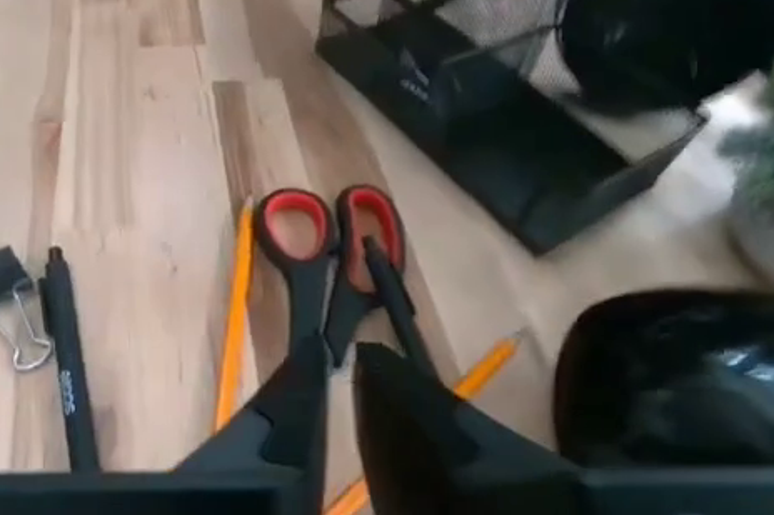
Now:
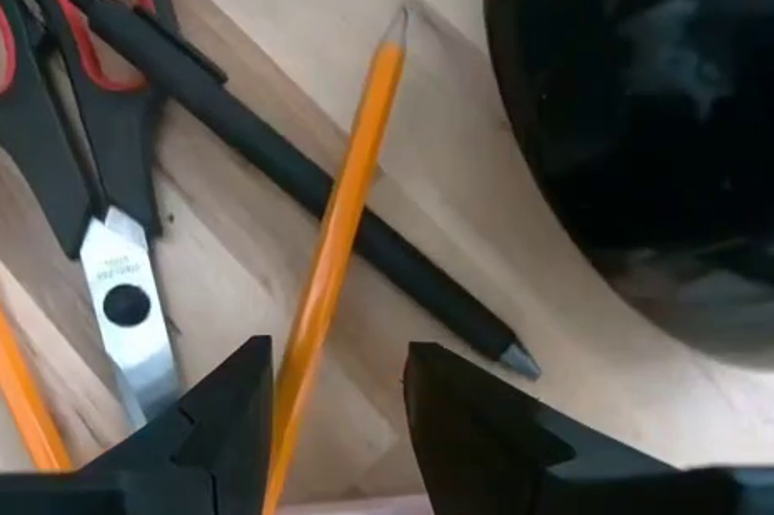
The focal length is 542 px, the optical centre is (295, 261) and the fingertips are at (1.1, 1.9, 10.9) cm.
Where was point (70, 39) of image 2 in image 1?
[348, 256]
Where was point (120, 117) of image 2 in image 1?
[351, 301]
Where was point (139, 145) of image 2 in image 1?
[354, 318]
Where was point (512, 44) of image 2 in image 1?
[569, 379]
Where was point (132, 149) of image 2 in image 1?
[350, 318]
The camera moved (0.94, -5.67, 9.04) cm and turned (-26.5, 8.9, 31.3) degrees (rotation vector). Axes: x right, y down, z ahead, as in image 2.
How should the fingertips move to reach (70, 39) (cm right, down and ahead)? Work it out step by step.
In image 1: (348, 256)
Lens distortion: small
With the camera's turn undone = (348, 256) rotated by (26.5, -8.9, -31.3) degrees = (182, -9)
Disparity in x = 182 − 70 = 112 px
Pixels from centre = 182 − 295 = -113 px
Depth = (focal length × move right − pixels from centre × move ahead) / disparity = (542 × 0.94 − (-113) × 9.04) / 112 = (509.48 − (-1021.52)) / 112 = 1531 / 112 = 13.7 cm
Right of the camera = (x − centre x) × depth / focal length = (70 − 295) × 13.7 / 542 = -5.7 cm
Down from the camera = (y − centre y) × depth / focal length = (39 − 261) × 13.7 / 542 = -5.6 cm
From the fingertips = (right, down, depth) − fingertips = (-5.7, -5.6, 13.7) − (1.1, 1.9, 10.9) = (-6.8, -7.5, 2.8) cm
Between the fingers? no
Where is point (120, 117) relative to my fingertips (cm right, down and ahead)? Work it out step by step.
In image 1: (351, 301)
Lens distortion: small
With the camera's turn undone = (351, 301) rotated by (26.5, -8.9, -31.3) degrees = (212, 37)
Disparity in x = 212 − 120 = 92 px
Pixels from centre = 212 − 295 = -83 px
Depth = (focal length × move right − pixels from centre × move ahead) / disparity = (542 × 0.94 − (-83) × 9.04) / 92 = (509.48 − (-750.32)) / 92 = 1259.8 / 92 = 13.7 cm
Right of the camera = (x − centre x) × depth / focal length = (120 − 295) × 13.7 / 542 = -4.4 cm
Down from the camera = (y − centre y) × depth / focal length = (117 − 261) × 13.7 / 542 = -3.6 cm
From the fingertips = (right, down, depth) − fingertips = (-4.4, -3.6, 13.7) − (1.1, 1.9, 10.9) = (-5.5, -5.5, 2.8) cm
Between the fingers? no
